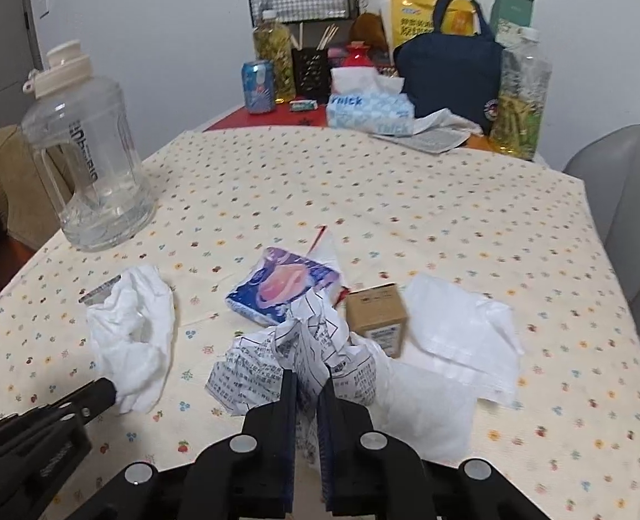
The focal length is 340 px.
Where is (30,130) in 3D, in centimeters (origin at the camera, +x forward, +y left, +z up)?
(22.3, 27.7, 13.6)

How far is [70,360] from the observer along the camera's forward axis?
207 mm

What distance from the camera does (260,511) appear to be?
59mm

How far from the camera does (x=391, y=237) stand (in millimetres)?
308

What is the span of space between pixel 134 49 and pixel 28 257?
2.921 feet

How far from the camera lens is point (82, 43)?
2.989 feet

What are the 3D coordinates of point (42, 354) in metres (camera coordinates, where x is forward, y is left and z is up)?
(0.210, 0.236, -0.075)

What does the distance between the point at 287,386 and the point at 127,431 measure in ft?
0.471

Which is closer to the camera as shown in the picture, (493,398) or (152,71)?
(493,398)

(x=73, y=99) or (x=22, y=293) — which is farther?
(x=22, y=293)

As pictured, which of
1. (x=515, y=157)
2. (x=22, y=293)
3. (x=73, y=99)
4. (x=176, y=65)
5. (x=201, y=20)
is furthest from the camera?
(x=176, y=65)

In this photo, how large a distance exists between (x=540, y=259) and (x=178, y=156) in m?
0.520

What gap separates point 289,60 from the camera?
68.7 cm

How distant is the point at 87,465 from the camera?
146 mm

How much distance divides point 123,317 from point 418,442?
0.208 metres

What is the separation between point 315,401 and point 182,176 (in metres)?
0.413

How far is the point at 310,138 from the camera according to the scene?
0.505 m

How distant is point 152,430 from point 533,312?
29.4cm

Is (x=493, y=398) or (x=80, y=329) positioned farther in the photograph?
(x=80, y=329)

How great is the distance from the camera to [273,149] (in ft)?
1.597

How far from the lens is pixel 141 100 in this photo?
1043 mm

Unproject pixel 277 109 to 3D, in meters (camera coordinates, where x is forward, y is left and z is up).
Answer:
(0.682, 0.088, 0.326)

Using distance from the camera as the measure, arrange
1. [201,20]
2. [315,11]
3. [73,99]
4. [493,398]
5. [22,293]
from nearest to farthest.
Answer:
1. [493,398]
2. [73,99]
3. [22,293]
4. [315,11]
5. [201,20]
